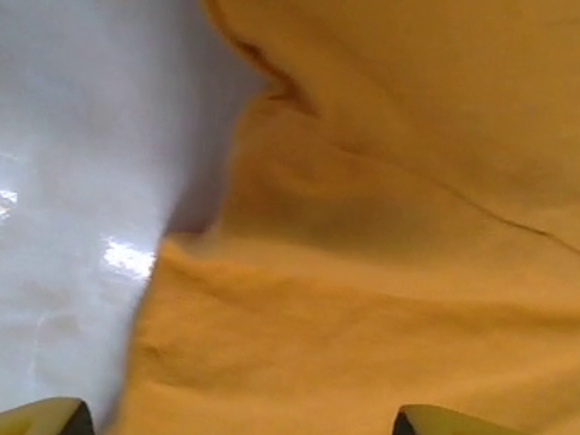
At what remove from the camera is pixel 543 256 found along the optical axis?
0.153 meters

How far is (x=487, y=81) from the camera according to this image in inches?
5.37

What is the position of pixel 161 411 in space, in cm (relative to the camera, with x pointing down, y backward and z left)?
(4.6, -15.8, 3.1)

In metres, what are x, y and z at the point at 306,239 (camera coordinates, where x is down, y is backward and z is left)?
(0.005, -0.145, -0.003)

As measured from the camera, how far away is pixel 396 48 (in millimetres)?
132

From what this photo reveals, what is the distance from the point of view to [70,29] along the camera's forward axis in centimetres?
12.5

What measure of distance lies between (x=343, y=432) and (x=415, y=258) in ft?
0.155

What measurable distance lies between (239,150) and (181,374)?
0.181 ft

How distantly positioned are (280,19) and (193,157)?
0.033 m

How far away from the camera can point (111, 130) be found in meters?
0.133

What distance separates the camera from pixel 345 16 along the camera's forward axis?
0.129 meters

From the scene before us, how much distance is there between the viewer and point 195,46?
0.129 metres

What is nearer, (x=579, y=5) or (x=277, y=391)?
(x=579, y=5)

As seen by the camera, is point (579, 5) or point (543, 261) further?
point (543, 261)

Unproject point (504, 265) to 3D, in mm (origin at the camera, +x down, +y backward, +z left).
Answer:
(10, -152, -47)

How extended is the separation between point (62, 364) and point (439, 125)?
9.9 cm

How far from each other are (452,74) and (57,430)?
0.098 metres

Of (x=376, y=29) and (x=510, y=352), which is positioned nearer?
(x=376, y=29)

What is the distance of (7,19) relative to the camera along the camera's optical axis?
0.403 feet

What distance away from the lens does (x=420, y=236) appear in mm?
148

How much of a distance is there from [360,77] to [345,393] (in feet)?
0.242
